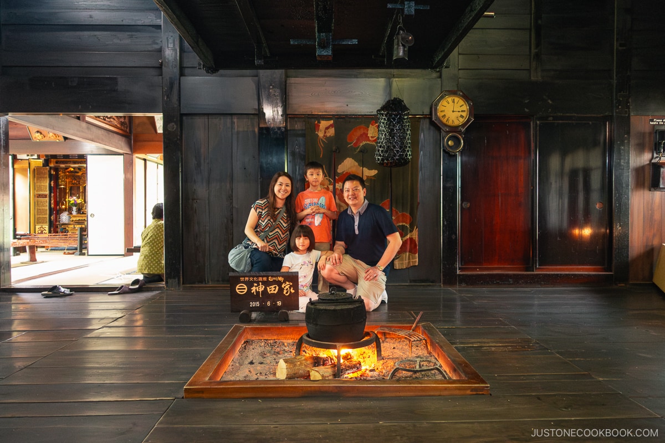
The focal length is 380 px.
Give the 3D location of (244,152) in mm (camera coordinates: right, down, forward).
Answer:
(-1223, -955, 5324)

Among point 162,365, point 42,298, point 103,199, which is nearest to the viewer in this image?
point 162,365

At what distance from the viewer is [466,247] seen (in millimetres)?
5426

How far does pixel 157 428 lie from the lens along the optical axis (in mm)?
1785

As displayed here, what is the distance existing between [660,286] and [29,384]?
6623 mm

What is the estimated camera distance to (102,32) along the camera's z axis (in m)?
5.19

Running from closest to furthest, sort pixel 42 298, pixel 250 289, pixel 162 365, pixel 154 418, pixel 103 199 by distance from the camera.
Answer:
pixel 154 418 < pixel 162 365 < pixel 250 289 < pixel 42 298 < pixel 103 199

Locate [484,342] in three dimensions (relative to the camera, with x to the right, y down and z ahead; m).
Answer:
(1.19, 0.95, 3.02)

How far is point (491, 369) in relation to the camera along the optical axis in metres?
2.47

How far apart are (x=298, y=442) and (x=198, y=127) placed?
4.59 metres

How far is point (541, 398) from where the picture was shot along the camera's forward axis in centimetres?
208

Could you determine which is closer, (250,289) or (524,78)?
(250,289)

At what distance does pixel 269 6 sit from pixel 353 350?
2.36 meters

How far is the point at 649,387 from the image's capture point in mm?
2221

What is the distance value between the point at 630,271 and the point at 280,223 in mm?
4975

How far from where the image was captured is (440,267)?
211 inches

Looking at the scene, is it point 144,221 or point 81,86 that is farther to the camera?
point 144,221

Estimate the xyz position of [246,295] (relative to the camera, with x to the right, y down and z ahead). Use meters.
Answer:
(-0.80, 0.69, 3.56)

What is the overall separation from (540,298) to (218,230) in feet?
13.8

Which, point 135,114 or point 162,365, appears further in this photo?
point 135,114

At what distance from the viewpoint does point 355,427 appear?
5.84 ft

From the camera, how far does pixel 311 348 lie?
282 cm

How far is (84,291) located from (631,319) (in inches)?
253
